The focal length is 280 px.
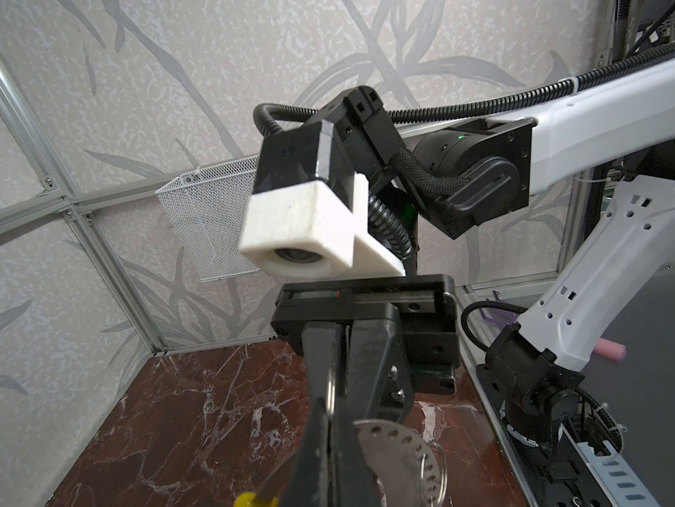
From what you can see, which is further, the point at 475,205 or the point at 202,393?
the point at 202,393

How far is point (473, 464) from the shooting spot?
383 mm

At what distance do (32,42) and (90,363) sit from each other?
0.568 metres

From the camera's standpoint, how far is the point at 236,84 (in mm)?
503

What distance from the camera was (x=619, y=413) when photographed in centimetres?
39.9

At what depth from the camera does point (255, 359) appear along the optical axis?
0.621 m

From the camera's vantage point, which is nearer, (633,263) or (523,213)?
(633,263)

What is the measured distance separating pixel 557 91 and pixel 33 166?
809 mm

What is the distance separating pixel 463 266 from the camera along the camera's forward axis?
26.00 inches

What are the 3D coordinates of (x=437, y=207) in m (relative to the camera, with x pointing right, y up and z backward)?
(0.069, 0.030, -0.199)

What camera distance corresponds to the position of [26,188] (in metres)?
0.516

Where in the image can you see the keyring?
[444, 480]

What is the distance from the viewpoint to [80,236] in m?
0.596

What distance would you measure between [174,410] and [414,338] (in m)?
0.585

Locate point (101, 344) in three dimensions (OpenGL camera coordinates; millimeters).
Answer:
(-525, -190, -619)

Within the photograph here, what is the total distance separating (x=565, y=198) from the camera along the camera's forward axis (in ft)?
1.933

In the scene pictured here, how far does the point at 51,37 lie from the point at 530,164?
738 mm

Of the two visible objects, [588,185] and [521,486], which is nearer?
[521,486]
